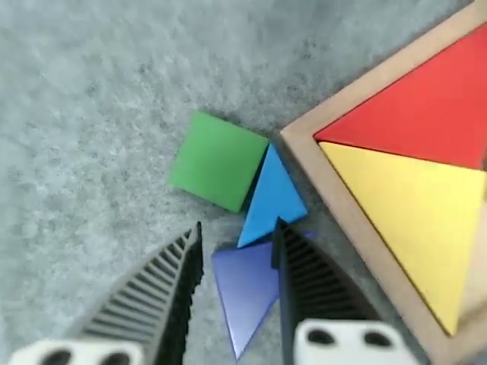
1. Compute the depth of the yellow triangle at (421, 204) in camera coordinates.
About 14.5 centimeters from the camera.
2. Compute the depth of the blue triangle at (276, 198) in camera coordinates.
About 15.0 centimeters from the camera.
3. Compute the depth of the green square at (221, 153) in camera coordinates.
About 15.2 centimeters from the camera.
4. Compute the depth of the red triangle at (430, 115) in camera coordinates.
About 14.5 centimeters from the camera.
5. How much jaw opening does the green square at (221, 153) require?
About 3.5 centimeters.
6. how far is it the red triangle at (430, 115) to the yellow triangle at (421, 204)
3.7 centimeters or so.
